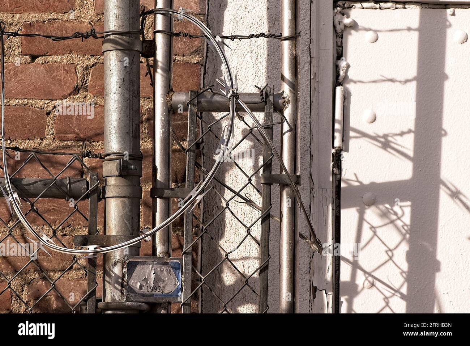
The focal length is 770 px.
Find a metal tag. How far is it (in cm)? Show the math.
Pixel: (153, 279)
Endpoints: (126, 278), (181, 280)
Size in pixels = sqrt((181 - 126)^2 + (280 - 278)^2) = 55 px
True size ≈ 8.7 cm
Depth = focal length * true size / size in pixels = 770 * 8.7 / 55 = 121.8 cm
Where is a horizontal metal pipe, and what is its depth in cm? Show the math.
Pixel: (223, 103)
Endpoints: (169, 102), (287, 102)
Size in pixels = 287 - 169 = 118 px
True size ≈ 19.7 cm
Depth = focal length * true size / size in pixels = 770 * 19.7 / 118 = 128.6 cm
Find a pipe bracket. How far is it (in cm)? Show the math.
Pixel: (129, 45)
Endpoints: (102, 42), (154, 48)
Size in pixels = sqrt((154 - 102)^2 + (48 - 42)^2) = 52 px
True size ≈ 8.5 cm
Depth = focal length * true size / size in pixels = 770 * 8.5 / 52 = 125.9 cm
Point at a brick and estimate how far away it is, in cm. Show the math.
Pixel: (59, 45)
Endpoints: (21, 38), (100, 39)
Size in pixels = sqrt((100 - 21)^2 + (39 - 38)^2) = 79 px
True size ≈ 14.7 cm
Depth = focal length * true size / size in pixels = 770 * 14.7 / 79 = 143.3 cm
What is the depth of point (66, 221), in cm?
140.1
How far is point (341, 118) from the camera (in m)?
1.45
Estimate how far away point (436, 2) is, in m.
1.47
